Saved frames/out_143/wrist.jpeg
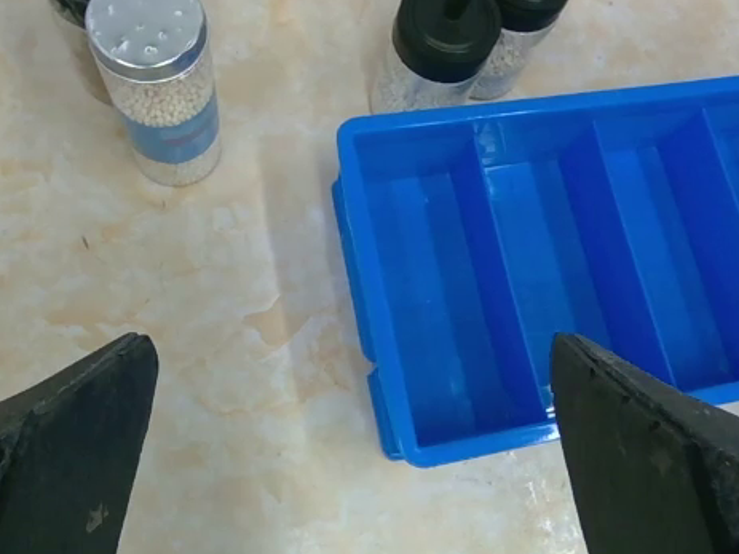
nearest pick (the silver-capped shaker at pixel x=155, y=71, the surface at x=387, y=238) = The silver-capped shaker at pixel x=155, y=71
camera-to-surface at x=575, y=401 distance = 13.3 cm
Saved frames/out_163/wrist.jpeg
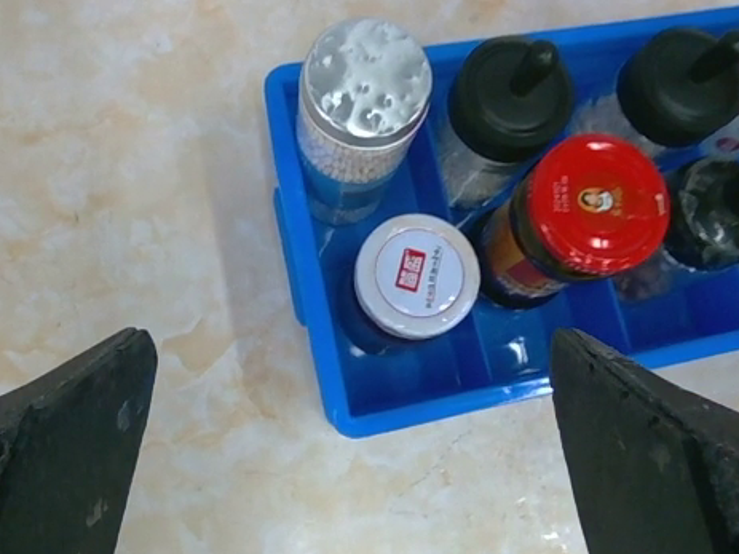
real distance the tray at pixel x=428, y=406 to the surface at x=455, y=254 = 7.6 cm
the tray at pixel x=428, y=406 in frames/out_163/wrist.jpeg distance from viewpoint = 34.3 cm
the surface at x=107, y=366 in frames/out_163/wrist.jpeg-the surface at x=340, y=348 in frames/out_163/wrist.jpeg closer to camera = The surface at x=107, y=366 in frames/out_163/wrist.jpeg
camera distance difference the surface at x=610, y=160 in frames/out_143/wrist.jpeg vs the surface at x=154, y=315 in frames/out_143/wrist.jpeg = 7.3 cm
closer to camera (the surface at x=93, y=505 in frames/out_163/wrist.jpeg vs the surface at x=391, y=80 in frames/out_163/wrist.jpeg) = The surface at x=93, y=505 in frames/out_163/wrist.jpeg
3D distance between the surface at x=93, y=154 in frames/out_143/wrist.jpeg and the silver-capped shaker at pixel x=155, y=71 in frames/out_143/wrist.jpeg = 16.2 cm
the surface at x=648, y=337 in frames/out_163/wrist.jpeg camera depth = 44.6 cm
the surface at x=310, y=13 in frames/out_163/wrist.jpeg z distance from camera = 46.9 cm
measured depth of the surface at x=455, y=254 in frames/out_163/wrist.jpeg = 34.3 cm
